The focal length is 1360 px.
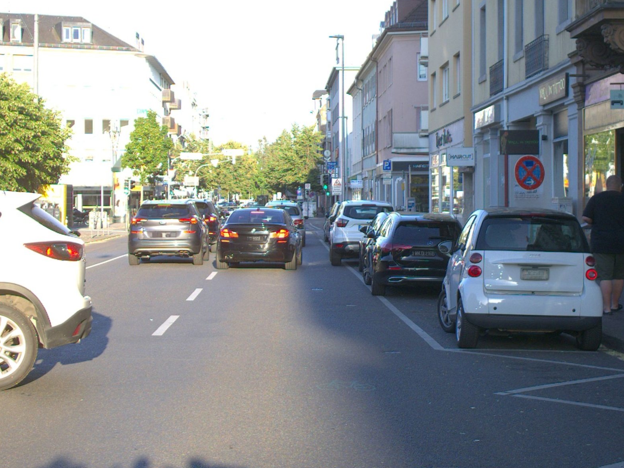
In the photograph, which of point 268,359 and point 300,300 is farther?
point 300,300

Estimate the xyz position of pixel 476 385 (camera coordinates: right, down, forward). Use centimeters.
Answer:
(148, 136, 1226)

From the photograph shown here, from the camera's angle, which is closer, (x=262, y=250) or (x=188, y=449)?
(x=188, y=449)

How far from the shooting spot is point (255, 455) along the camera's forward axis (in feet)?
28.4

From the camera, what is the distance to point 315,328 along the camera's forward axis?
57.8 feet

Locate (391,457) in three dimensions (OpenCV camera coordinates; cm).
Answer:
(50, 141, 864)

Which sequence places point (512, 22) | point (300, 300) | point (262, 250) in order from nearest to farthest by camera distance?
point (300, 300) < point (262, 250) < point (512, 22)

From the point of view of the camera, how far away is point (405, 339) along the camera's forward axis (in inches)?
646

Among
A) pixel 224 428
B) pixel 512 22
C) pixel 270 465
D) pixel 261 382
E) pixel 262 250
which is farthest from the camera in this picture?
pixel 512 22

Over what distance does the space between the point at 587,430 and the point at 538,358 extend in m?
4.79

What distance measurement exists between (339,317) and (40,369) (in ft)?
29.4

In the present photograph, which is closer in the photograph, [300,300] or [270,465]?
[270,465]

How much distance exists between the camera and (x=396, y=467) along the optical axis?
818cm

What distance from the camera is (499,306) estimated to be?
48.3 feet

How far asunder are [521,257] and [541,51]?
19881mm

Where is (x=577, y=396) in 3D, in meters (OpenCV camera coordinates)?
(2.25, 1.37, 11.54)

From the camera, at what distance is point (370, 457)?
8.48 meters

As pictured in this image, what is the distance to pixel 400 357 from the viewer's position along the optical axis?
14.6 metres

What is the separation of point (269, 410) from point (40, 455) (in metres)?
2.38

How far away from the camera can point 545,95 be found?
111ft

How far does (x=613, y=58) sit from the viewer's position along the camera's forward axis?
2358 cm

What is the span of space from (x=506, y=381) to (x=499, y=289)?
2.33 m

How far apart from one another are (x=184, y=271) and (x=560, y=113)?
9.73 metres
